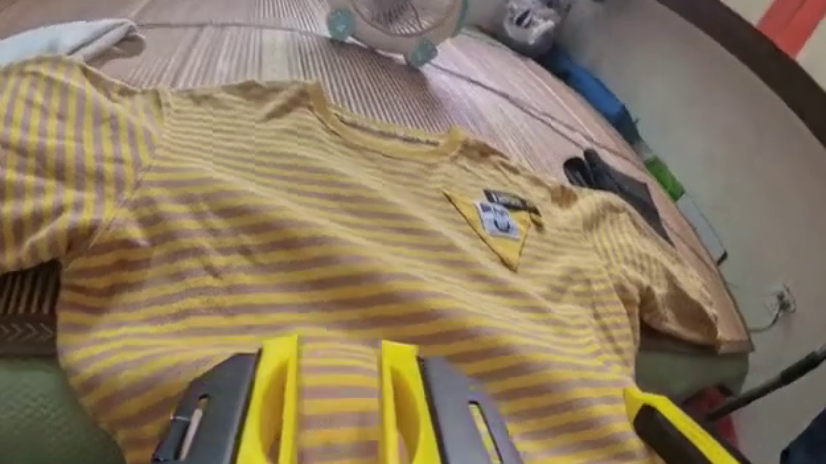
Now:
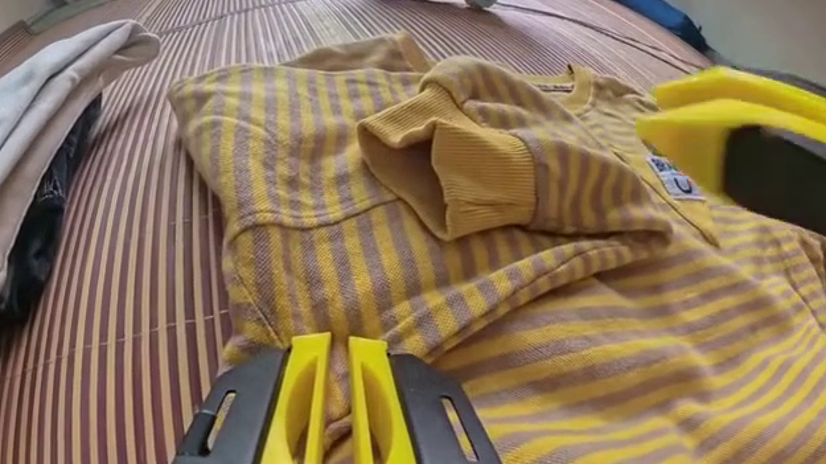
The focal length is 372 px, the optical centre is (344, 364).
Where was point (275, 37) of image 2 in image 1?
[232, 60]
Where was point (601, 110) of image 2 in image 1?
[459, 163]
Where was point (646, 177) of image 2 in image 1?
[468, 216]
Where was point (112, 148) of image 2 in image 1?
hidden
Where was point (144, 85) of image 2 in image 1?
[121, 73]
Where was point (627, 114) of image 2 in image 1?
[483, 170]
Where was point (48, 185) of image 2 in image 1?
hidden
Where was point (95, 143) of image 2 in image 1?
hidden
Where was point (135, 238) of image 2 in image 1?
hidden
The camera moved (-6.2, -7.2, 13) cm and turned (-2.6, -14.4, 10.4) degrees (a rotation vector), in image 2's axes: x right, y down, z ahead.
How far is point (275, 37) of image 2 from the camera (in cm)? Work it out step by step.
In image 1: (232, 60)
Lens distortion: too large to triangulate
Depth ≈ 35.1 cm
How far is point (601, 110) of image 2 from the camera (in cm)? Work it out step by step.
In image 1: (459, 163)
Lens distortion: too large to triangulate
Depth ≈ 30.0 cm
